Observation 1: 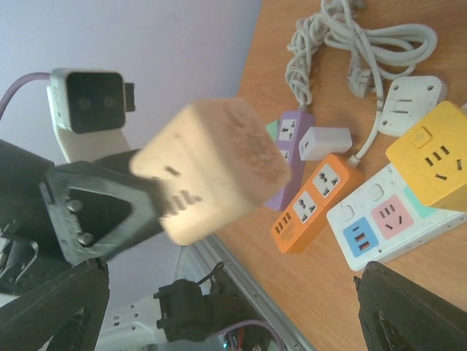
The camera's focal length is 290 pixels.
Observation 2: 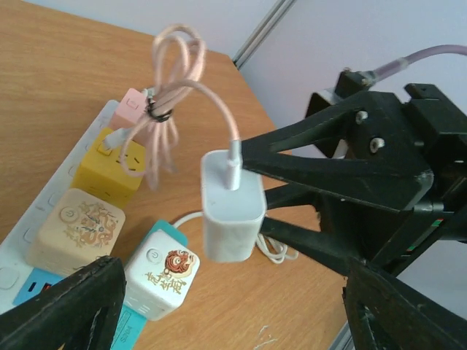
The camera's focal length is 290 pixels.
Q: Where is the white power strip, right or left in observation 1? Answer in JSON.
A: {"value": "right"}
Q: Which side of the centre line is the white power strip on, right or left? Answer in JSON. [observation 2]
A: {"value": "left"}
